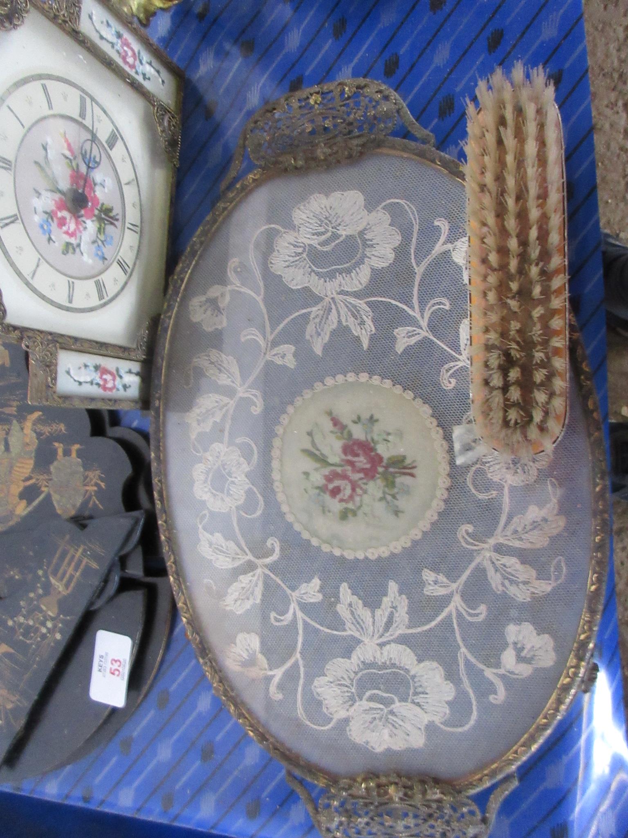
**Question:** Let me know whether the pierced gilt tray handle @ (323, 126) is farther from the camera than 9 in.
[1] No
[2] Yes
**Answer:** 2

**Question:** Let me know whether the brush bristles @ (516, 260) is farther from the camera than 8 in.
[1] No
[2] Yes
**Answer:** 2

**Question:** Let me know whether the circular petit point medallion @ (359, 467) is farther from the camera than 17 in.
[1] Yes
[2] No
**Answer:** 2

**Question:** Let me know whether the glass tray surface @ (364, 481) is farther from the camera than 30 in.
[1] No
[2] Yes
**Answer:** 1

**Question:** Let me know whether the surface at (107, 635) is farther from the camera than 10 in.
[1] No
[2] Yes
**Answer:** 2

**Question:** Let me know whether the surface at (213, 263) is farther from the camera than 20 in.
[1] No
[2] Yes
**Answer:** 1

